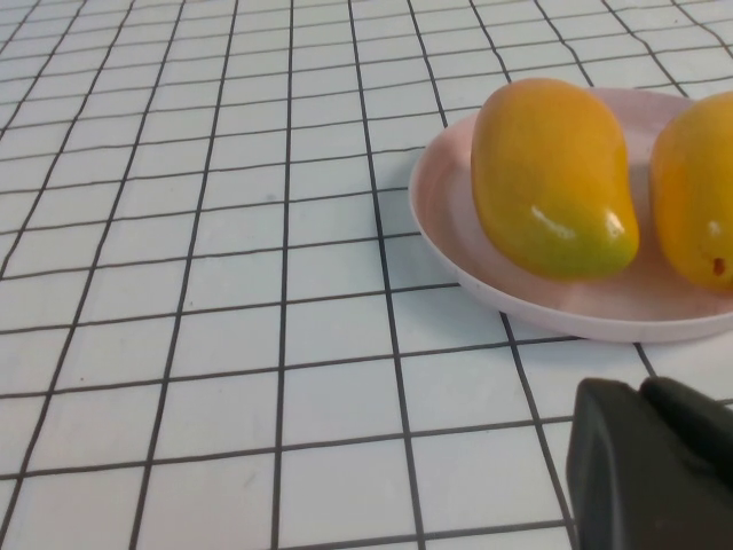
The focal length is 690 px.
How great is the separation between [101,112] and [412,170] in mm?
242

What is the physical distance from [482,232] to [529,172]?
6.0cm

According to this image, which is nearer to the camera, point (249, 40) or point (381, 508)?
point (381, 508)

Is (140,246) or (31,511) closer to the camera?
(31,511)

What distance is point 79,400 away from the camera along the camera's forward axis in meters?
0.288

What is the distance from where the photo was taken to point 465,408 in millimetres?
267

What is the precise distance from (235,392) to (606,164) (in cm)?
17.7

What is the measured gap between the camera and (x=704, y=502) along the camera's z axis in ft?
0.245

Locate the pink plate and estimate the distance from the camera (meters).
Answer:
(458, 240), 0.337 meters

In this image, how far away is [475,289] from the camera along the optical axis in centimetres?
29.5

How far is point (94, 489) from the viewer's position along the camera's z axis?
0.839 ft

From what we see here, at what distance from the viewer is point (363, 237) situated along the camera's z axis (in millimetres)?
350

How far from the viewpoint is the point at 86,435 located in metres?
0.274

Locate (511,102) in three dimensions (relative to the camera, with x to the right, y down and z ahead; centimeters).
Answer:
(6.8, -8.6, 32.0)

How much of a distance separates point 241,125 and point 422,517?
0.965 feet

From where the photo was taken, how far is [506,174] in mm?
291

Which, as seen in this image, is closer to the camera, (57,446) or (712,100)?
(57,446)

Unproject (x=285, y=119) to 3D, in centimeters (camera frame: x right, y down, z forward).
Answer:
(-4.9, -11.0, 44.7)
